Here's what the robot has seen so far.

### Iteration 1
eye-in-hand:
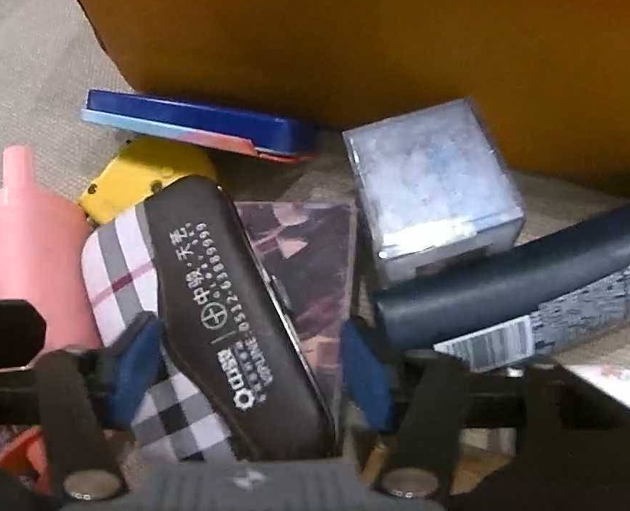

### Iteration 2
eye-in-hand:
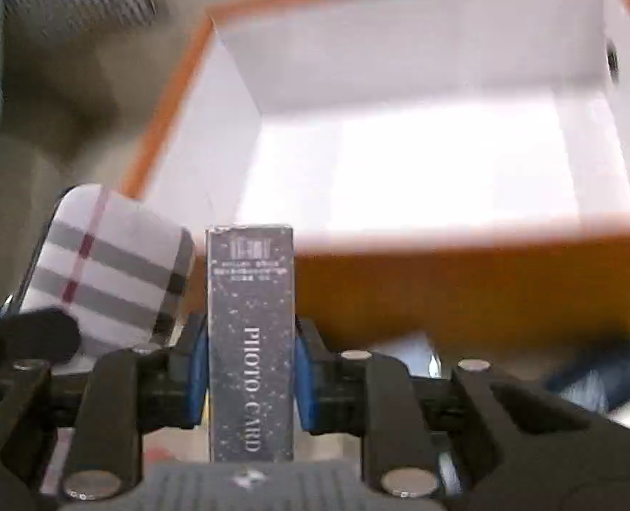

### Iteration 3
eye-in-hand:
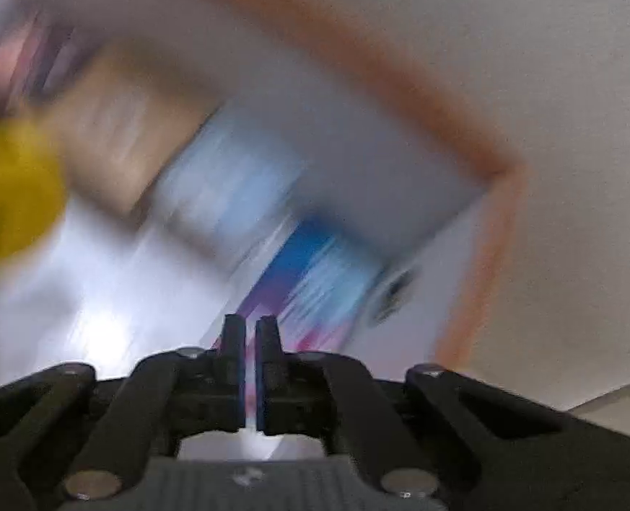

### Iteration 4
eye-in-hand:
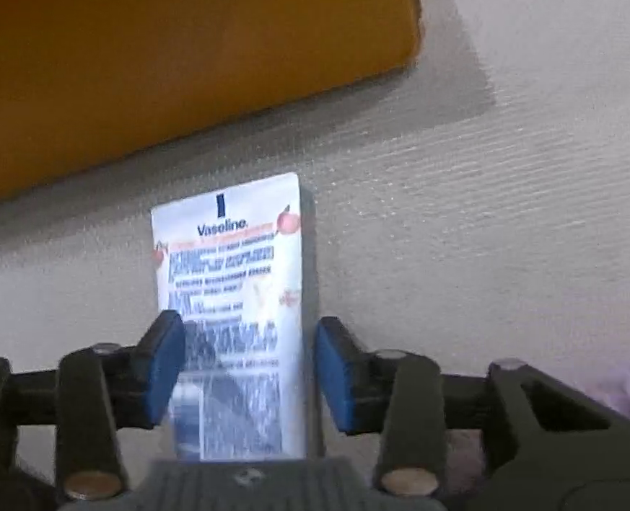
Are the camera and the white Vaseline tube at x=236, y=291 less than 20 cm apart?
yes
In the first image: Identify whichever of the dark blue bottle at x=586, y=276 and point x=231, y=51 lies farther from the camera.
point x=231, y=51
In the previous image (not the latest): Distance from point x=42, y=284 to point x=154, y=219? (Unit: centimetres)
approximately 5.5 cm
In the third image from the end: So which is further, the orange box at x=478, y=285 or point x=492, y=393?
the orange box at x=478, y=285
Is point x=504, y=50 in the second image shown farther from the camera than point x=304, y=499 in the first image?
yes
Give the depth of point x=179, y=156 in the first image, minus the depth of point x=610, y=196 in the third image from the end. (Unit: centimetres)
-11.8 cm
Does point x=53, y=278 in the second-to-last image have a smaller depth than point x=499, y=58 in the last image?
no
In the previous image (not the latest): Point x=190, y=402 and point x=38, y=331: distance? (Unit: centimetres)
approximately 14.3 cm
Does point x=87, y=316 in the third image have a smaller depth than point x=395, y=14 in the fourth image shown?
no
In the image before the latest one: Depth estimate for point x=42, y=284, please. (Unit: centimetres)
approximately 20.3 cm
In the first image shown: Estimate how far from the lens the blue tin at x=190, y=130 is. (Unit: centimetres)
approximately 20.6 cm
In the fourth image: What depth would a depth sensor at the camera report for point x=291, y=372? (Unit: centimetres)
approximately 12.8 cm
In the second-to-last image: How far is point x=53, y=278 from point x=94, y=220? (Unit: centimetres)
approximately 3.0 cm
